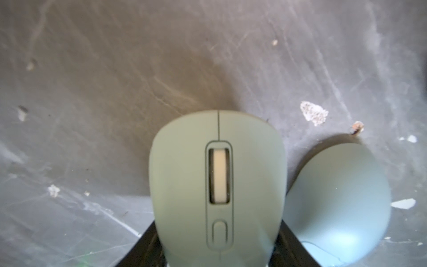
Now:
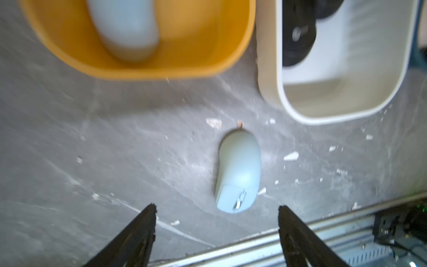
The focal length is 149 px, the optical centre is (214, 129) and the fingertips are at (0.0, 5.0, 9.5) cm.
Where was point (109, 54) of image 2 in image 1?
out of view
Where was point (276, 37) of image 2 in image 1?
out of view
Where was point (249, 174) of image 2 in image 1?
[355, 237]
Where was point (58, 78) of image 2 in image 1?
out of view
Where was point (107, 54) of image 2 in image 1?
out of view
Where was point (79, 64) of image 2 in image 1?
out of view
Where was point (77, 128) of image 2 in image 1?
[15, 38]
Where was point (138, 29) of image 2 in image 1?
out of view
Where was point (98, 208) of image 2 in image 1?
[58, 210]
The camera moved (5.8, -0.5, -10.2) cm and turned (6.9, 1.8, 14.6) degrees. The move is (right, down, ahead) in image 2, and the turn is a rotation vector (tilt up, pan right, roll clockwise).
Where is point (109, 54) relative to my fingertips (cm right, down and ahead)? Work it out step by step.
In image 1: out of view, so can't triangulate
Depth: about 15.6 cm
Right of the camera: about -11.0 cm
Down from the camera: about -7.3 cm
From the fingertips = (right, down, depth) - fingertips = (-11.0, -7.3, 15.6) - (0.0, 5.0, 9.5) = (-11.0, -12.3, 6.1) cm
Is that point where the fingertips would close? no
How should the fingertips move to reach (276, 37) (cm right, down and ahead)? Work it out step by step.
In image 1: out of view, so can't triangulate
Depth: about 13.1 cm
Right of the camera: about 5.4 cm
Down from the camera: about -7.6 cm
From the fingertips = (right, down, depth) - fingertips = (5.4, -7.6, 13.1) - (0.0, 5.0, 9.5) = (5.4, -12.6, 3.6) cm
Is that point where the fingertips would close? no
